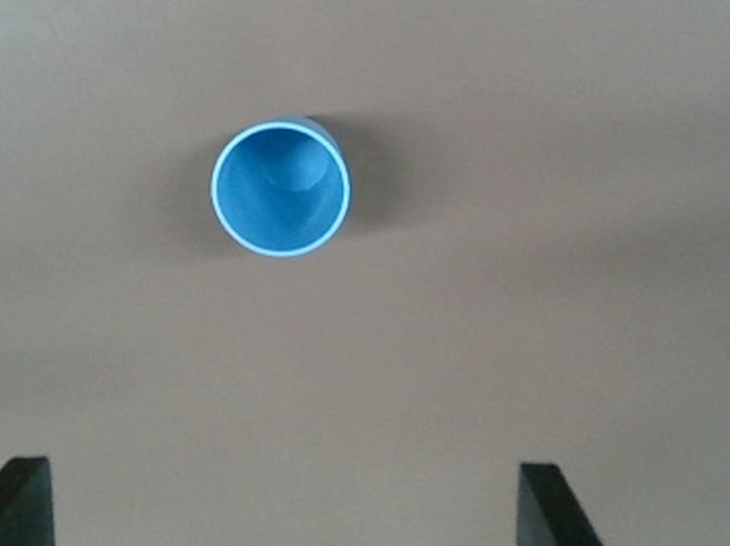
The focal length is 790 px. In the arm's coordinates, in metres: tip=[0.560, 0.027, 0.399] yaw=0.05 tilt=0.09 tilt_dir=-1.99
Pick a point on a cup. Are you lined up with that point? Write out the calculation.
Cup: at (283, 191)
Where the gripper would land: (341, 191)
Error right in the image ~ -0.044 m
Error up in the image ~ -0.016 m
Image right, in the arm's axes = (cos(yaw), sin(yaw)) = (cos(0.05), sin(0.05)) = (0.999, 0.050)
Image up, in the arm's axes = (-sin(yaw), cos(yaw)) = (-0.050, 0.999)
Move = error right * image right + error up * image up = -0.044 * (0.999, 0.050) + (-0.016) * (-0.050, 0.999) = (-0.043, -0.018) m
New position = tip + move = (0.560, 0.027) + (-0.043, -0.018) = (0.517, 0.009) m
Distance to move = sqrt((-0.043)**2 + (-0.018)**2) = 0.047 m
Lined up (within 0.02 m)? 0.047 >= 0.02, so no
